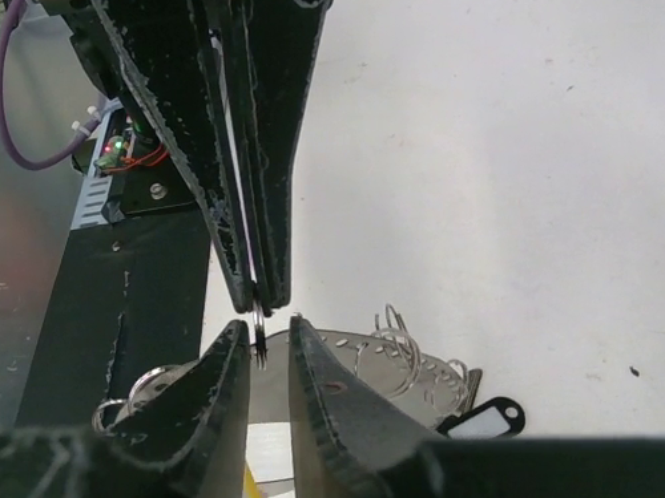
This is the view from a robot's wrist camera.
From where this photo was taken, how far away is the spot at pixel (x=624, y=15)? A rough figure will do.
Roughly 48 cm
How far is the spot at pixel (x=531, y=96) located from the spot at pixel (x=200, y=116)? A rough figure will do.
Roughly 39 cm
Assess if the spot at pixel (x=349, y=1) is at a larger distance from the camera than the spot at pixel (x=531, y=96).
Yes
